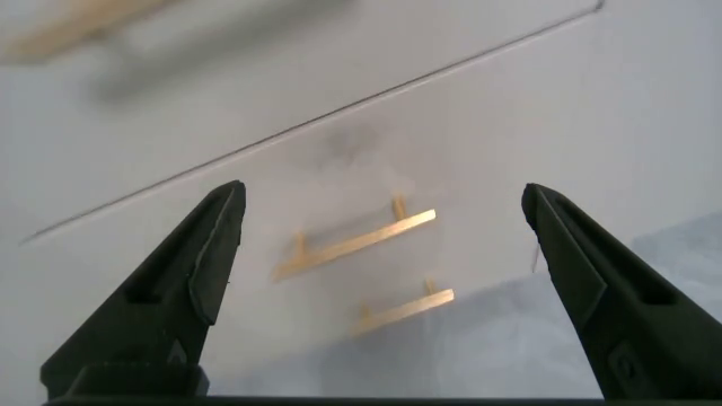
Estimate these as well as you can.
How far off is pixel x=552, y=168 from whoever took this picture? approximately 40.6 cm
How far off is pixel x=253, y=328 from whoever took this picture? approximately 57.0 cm
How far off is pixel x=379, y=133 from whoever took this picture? approximately 30.4 cm
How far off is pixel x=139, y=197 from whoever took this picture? approximately 29.5 cm
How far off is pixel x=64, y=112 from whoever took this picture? approximately 22.6 cm
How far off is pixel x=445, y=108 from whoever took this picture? approximately 30.2 cm
